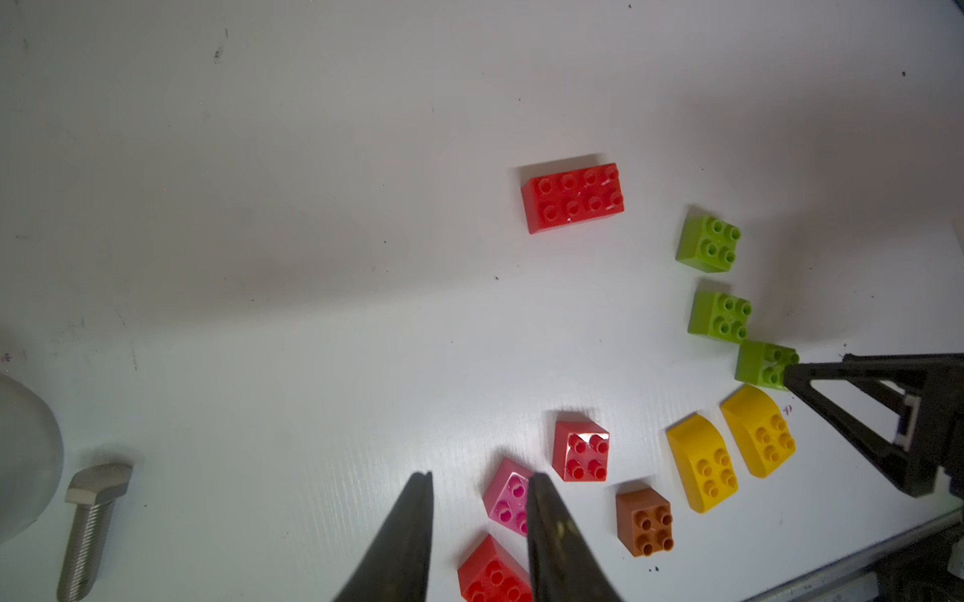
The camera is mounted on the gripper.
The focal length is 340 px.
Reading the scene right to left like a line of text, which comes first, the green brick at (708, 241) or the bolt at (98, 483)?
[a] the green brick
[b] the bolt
a

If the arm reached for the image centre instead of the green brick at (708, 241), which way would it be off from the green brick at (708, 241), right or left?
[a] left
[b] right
a

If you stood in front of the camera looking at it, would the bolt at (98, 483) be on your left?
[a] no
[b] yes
a

